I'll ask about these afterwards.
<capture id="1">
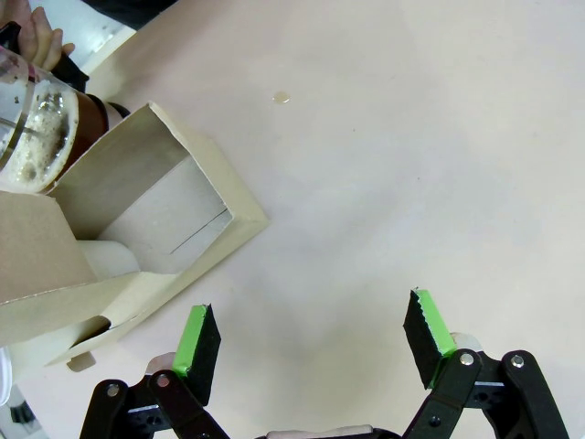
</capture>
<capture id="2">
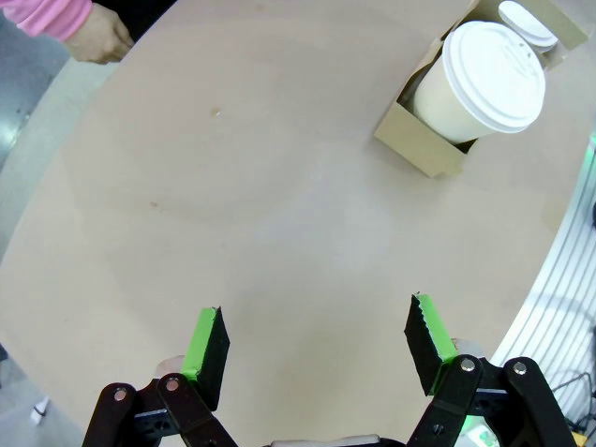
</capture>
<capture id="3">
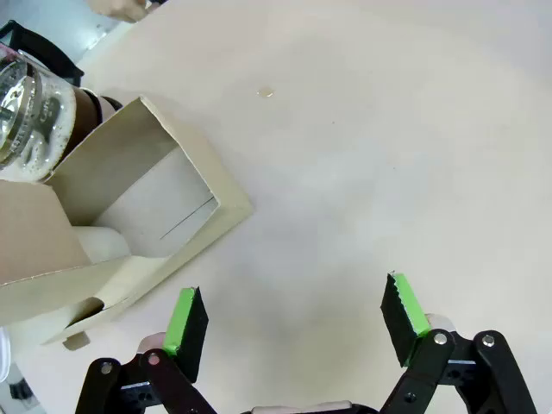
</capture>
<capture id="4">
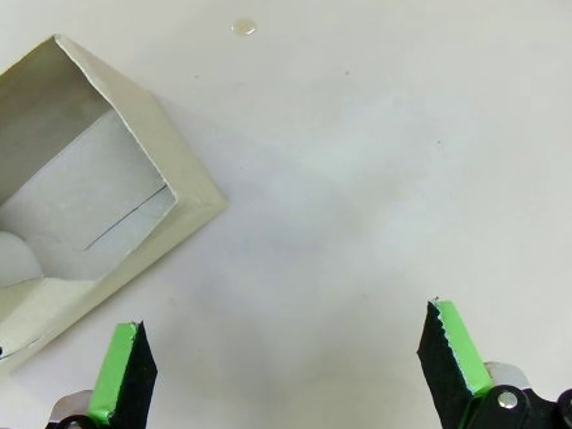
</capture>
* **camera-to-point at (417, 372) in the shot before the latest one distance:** 75 millimeters.
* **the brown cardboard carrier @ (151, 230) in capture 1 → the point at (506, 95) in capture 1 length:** 321 millimeters.
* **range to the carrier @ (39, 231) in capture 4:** 255 millimeters.
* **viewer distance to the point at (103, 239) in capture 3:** 229 millimeters.
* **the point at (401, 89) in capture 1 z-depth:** 237 millimeters.
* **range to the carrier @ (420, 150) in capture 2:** 320 millimeters.
